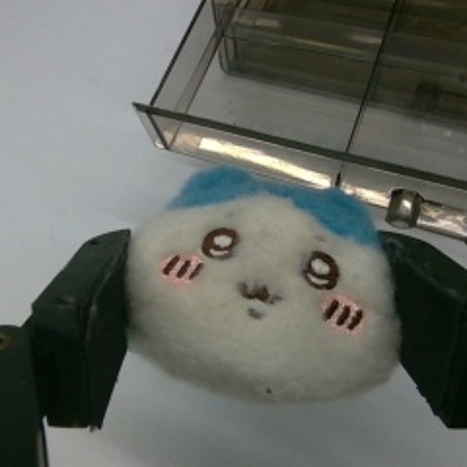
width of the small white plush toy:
4.9 cm
